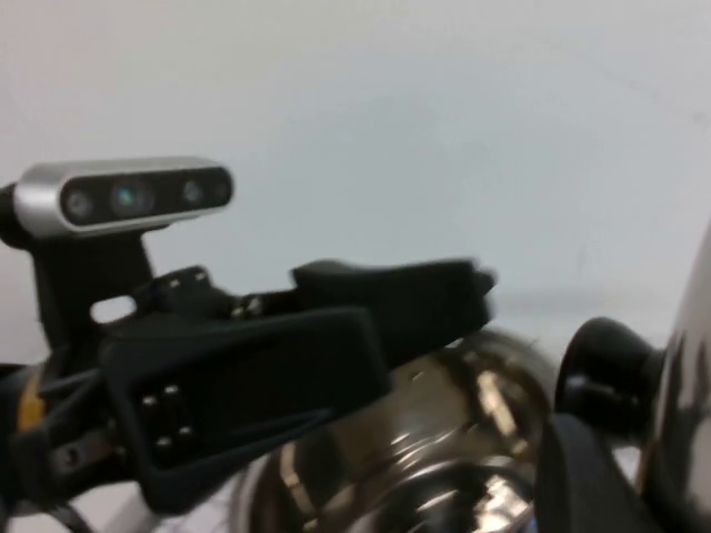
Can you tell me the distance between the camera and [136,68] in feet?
2.204

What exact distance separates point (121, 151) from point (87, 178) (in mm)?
553

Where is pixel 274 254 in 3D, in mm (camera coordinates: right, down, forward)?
(-98, -33, 841)

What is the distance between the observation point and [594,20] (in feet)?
1.439

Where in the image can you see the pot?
(444,479)

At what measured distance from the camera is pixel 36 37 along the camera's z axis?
2.184 feet

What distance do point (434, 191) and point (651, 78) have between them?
22.0cm

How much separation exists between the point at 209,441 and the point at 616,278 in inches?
19.69

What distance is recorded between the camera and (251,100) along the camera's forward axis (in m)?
0.668

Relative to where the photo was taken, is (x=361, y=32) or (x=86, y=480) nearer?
(x=86, y=480)

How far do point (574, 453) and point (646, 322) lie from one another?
539 mm

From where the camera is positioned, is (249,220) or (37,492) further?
(249,220)

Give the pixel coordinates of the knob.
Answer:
(606,368)

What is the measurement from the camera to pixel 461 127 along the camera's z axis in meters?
0.556

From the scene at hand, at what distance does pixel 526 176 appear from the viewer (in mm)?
553

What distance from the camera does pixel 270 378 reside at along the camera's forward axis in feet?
0.504

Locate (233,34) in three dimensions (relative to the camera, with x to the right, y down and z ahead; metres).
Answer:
(-0.109, -0.224, 0.618)

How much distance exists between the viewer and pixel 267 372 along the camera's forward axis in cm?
15.3

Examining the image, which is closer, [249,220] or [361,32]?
[361,32]
